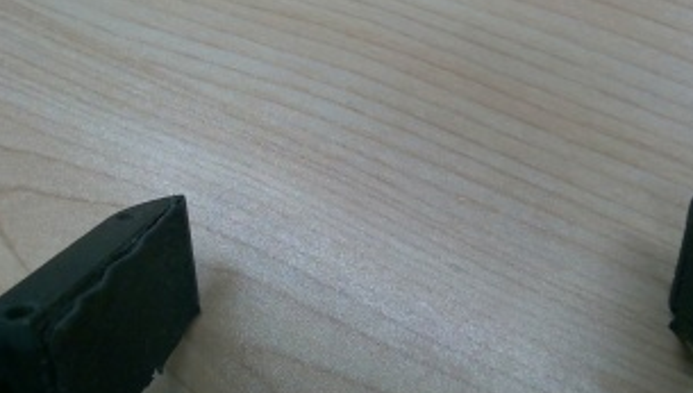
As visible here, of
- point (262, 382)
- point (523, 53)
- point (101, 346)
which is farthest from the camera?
point (523, 53)

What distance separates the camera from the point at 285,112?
11.7cm

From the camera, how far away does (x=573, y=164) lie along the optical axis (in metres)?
0.105

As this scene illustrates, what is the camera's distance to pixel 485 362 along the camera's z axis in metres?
0.090

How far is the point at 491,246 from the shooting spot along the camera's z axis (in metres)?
0.099

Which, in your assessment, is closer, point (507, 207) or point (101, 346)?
point (101, 346)

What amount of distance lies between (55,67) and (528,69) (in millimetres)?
117

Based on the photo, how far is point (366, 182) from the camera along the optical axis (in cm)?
10.7

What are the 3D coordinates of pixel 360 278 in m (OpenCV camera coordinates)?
(0.003, 0.016, 0.099)

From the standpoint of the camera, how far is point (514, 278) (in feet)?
0.314

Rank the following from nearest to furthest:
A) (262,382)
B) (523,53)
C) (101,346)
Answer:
1. (101,346)
2. (262,382)
3. (523,53)

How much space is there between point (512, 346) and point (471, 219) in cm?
2.6

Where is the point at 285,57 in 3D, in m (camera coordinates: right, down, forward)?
(-0.015, -0.035, 0.124)

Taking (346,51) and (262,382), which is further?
(346,51)

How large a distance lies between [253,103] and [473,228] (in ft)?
0.194

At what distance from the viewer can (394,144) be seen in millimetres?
111

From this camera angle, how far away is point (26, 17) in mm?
136

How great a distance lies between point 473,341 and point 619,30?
0.290 feet

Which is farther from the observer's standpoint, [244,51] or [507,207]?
[244,51]

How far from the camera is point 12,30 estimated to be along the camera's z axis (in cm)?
13.5

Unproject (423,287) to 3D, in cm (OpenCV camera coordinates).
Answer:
(1.5, 1.8, 9.7)

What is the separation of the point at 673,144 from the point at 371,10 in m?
0.081
